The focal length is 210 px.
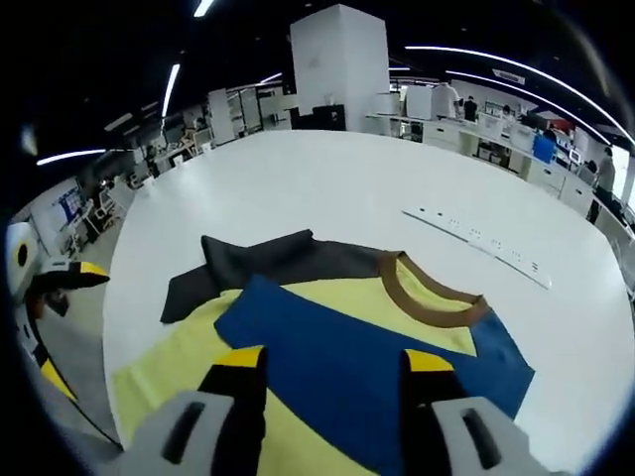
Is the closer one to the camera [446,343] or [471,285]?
[446,343]

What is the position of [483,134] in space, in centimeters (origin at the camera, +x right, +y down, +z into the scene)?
(147.3, -115.4, 133.7)

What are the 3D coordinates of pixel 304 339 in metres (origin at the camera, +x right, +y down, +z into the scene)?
(-0.024, 0.081, 0.187)

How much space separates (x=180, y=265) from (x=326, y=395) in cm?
30.8

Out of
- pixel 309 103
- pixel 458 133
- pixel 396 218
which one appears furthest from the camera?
pixel 309 103

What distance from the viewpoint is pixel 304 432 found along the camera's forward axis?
0.400 ft

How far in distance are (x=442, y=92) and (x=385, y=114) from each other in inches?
78.06

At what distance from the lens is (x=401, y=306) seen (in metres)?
0.20

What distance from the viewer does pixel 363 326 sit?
0.635 feet

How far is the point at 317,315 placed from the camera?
0.21 m

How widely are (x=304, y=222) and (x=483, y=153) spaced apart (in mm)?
4618

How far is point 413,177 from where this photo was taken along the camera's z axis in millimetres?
472

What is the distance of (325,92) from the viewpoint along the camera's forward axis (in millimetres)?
2117

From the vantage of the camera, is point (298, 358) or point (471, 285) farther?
point (471, 285)

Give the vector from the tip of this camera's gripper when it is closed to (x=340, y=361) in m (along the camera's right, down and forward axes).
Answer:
(-0.001, 0.039, 0.040)

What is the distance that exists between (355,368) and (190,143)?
5.13m

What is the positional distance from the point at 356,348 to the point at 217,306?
0.545 feet

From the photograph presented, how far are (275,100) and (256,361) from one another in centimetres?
680.9

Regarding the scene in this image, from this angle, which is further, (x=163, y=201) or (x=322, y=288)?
(x=163, y=201)

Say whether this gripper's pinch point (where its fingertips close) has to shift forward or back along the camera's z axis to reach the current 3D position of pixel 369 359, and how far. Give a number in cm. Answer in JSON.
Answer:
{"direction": "forward", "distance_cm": 3.9}

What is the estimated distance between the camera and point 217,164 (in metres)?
0.82

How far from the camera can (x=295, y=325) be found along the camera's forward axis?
199mm

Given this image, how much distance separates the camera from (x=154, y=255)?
32.3cm

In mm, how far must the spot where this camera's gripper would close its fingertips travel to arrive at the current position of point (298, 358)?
71

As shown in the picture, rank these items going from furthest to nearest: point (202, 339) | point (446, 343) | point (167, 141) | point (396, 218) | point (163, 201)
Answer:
point (167, 141) → point (163, 201) → point (396, 218) → point (202, 339) → point (446, 343)

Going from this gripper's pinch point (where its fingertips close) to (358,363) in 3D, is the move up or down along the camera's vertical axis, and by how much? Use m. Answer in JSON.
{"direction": "down", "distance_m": 0.040}

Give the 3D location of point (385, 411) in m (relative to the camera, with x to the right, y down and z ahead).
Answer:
(0.045, 0.125, 0.129)
